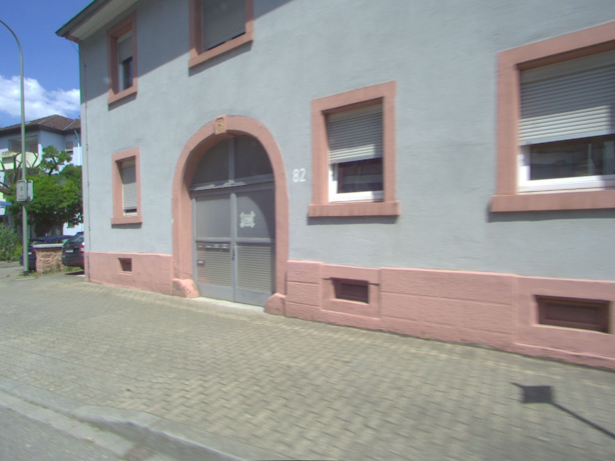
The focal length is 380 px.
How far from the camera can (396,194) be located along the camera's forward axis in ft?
16.6

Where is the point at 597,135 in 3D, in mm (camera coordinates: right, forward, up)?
(2962, 3979, 940)

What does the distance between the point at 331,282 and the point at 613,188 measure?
343cm

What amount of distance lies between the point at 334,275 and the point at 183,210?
411 centimetres

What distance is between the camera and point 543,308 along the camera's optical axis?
162 inches

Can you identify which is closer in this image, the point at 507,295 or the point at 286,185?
the point at 507,295

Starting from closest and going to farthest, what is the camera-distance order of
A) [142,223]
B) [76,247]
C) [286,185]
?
1. [286,185]
2. [142,223]
3. [76,247]

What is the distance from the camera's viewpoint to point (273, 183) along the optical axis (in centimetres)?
679

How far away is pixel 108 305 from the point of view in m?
7.29

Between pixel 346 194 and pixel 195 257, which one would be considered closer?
pixel 346 194

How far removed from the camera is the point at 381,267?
5.17 metres

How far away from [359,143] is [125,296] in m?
6.01

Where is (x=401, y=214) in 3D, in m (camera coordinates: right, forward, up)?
(1.22, 5.01, 0.20)

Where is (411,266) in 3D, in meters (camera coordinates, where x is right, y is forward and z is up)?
(1.34, 4.94, -0.45)

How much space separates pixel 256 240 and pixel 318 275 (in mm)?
1784

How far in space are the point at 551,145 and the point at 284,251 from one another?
3.88 m

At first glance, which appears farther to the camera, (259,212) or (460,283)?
(259,212)

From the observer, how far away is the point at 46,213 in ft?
77.9

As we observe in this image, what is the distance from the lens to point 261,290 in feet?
22.8

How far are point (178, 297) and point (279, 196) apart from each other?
132 inches

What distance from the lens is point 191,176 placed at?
26.5 feet

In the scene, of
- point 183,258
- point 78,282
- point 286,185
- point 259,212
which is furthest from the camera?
point 78,282

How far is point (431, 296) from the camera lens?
4724 millimetres
